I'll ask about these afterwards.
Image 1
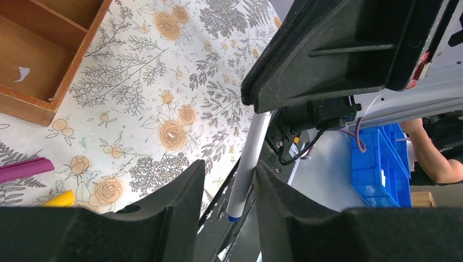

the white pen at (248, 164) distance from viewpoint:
13.0 cm
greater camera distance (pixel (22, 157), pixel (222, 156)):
pixel (222, 156)
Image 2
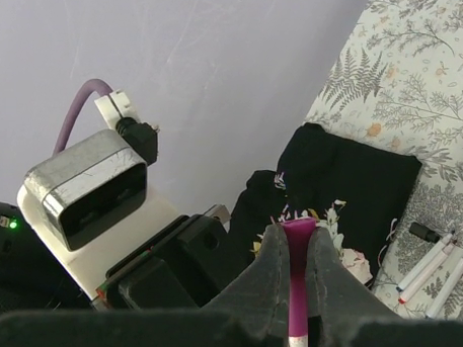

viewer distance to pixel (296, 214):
55.5 cm
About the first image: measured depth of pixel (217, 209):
34.5 cm
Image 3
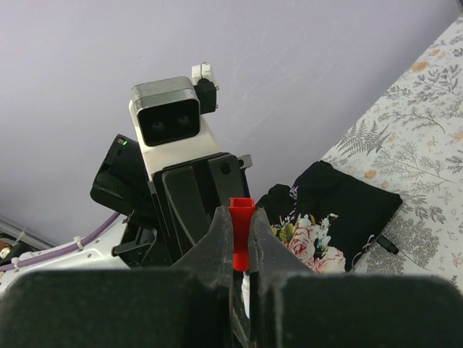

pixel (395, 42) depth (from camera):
68.7 cm
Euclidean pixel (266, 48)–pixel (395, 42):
30.2 cm
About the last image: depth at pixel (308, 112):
70.9 cm
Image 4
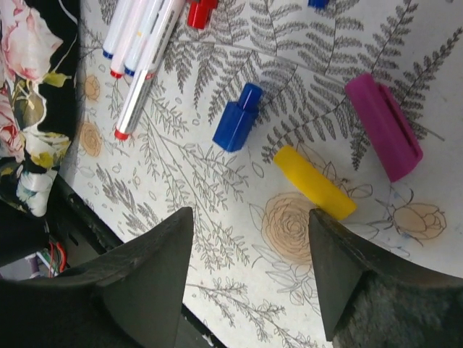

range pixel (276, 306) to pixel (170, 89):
13.9 cm
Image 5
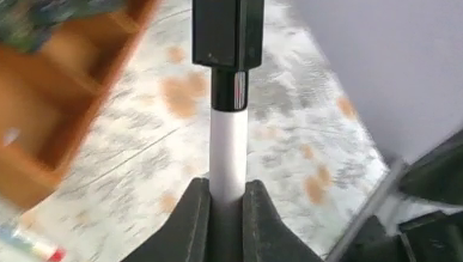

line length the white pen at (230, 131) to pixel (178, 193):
35.4 cm
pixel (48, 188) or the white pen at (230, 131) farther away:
pixel (48, 188)
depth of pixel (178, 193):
46.3 cm
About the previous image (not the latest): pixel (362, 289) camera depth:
7.4 cm
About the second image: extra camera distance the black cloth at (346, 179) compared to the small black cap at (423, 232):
9.7 cm
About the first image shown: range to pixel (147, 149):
29.2 cm
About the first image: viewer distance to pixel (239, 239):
35.8 cm
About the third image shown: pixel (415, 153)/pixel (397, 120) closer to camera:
pixel (415, 153)
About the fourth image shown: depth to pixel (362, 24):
11.8 cm
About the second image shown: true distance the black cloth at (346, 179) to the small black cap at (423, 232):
12.4 cm
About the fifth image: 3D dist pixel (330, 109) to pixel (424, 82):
18.6 cm
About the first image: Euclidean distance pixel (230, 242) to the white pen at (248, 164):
26.0 cm
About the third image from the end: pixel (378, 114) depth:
63.8 cm
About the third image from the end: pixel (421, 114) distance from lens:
54.7 cm
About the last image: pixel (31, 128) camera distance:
37.6 cm
